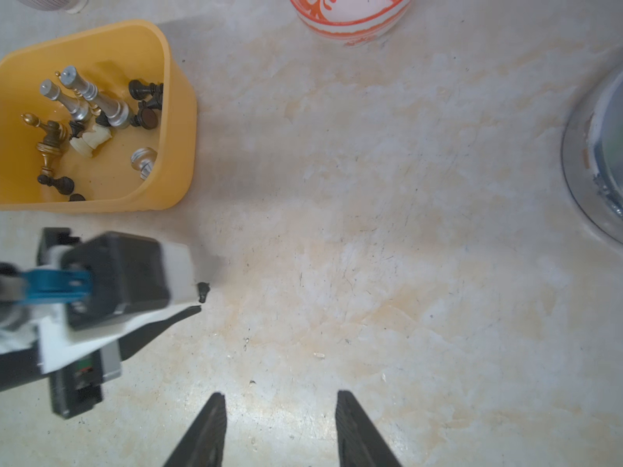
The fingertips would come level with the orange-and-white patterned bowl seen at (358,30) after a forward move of 189 millimeters.
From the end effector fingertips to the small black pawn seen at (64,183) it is 370 millimeters.
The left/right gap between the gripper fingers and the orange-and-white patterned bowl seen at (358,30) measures 57 millimeters to the right.
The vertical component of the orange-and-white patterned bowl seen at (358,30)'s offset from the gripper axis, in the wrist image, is 136 millimeters up.
